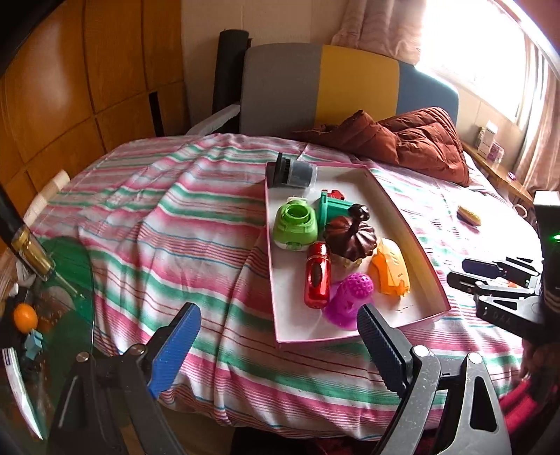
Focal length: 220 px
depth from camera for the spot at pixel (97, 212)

I'd say 32 centimetres.

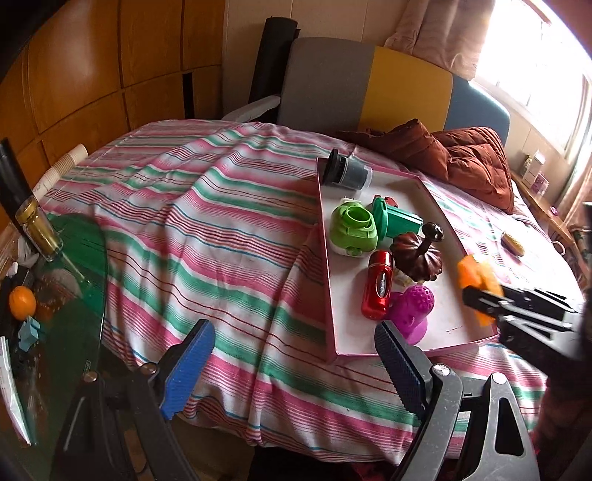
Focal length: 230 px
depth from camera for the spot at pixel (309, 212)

I'd say 30 centimetres.

